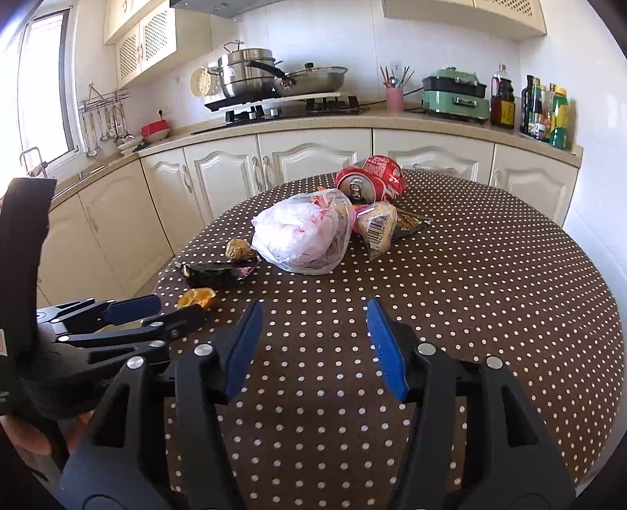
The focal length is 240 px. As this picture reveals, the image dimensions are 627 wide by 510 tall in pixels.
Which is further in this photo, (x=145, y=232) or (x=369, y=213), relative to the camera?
(x=145, y=232)

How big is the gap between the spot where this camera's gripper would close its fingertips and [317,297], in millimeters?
60

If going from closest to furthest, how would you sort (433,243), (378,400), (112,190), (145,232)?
1. (378,400)
2. (433,243)
3. (112,190)
4. (145,232)

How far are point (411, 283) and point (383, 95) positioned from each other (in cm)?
110.7

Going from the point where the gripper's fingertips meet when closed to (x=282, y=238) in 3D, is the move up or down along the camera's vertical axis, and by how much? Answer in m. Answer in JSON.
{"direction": "up", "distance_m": 0.045}

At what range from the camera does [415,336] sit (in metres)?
0.08

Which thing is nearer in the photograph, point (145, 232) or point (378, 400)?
point (378, 400)

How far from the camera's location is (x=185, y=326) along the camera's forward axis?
137mm

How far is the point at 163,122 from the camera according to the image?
1.33m

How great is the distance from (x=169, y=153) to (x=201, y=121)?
23.87 inches

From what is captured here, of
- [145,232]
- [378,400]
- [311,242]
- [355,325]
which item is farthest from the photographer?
[145,232]

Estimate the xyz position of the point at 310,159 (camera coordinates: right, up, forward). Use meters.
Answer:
(-0.009, 0.286, 0.746)

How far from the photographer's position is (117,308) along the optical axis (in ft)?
0.46

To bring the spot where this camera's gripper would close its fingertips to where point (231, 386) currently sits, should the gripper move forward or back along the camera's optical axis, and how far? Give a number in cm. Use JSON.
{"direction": "back", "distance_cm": 6.2}

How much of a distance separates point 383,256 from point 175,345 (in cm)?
19.9

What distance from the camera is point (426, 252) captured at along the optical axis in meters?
0.22

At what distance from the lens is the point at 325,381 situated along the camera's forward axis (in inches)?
5.19

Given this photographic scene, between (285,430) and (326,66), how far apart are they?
1.31m

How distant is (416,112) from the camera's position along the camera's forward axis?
80.8cm

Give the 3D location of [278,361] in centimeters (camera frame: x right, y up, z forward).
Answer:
(-2.3, -7.4, 14.6)

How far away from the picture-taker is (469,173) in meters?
0.60

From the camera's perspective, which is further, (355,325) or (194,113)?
(194,113)

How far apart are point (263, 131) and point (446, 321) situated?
2.536ft

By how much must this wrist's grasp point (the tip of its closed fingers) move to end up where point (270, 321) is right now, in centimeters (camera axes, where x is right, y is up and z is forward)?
(-3.4, -1.9, 4.5)

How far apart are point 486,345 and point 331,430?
0.12 metres

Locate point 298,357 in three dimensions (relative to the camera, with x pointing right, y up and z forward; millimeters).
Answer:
(-10, -72, 148)

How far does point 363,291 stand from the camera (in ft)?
0.62
